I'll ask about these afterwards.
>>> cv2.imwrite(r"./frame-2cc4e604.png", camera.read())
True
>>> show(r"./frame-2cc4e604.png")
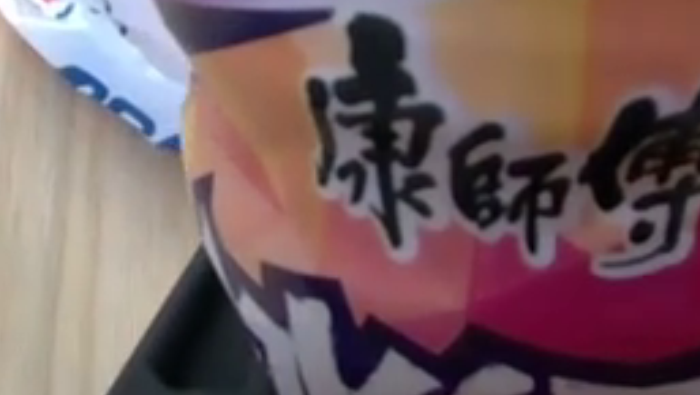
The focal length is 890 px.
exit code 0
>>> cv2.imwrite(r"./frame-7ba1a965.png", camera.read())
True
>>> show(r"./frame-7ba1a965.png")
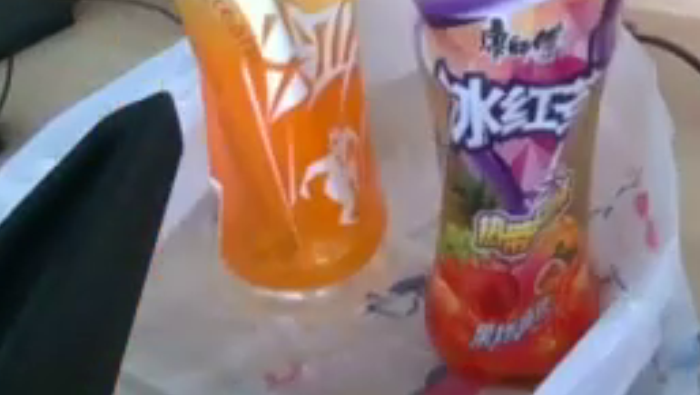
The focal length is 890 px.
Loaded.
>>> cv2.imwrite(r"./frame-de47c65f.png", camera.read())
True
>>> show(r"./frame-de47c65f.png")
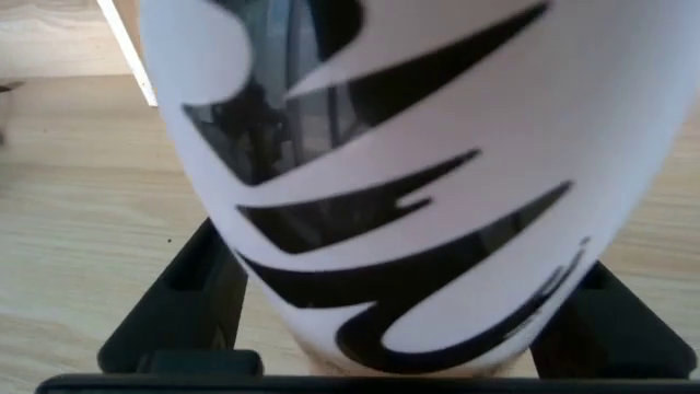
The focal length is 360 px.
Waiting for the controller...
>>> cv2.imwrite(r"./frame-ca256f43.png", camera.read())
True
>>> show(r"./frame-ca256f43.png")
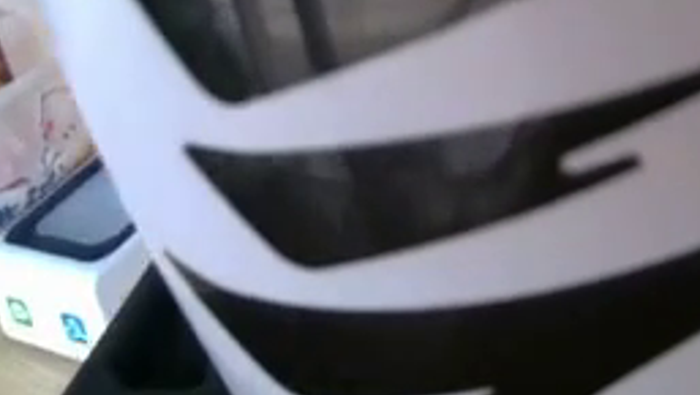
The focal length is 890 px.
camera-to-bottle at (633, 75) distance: 46 millimeters.
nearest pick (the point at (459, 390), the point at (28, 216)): The point at (459, 390).
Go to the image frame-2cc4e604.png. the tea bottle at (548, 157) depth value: 56 millimeters.
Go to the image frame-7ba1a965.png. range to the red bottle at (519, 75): 242 millimeters.
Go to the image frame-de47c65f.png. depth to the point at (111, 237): 257 millimeters.
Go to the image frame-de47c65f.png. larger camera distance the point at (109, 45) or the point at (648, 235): The point at (109, 45).
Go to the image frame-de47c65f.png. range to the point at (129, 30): 380 millimeters.
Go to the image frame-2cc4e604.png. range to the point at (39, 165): 256 millimeters.
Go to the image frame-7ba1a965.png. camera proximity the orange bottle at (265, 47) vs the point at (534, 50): The point at (534, 50).
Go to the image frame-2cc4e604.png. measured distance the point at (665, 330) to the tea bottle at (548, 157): 17 millimeters.
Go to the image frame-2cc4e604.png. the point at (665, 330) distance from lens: 62 millimeters.
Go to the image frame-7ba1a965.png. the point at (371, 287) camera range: 363 millimeters.
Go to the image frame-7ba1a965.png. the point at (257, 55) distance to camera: 294 millimeters.
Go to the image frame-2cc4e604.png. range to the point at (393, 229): 61 millimeters.
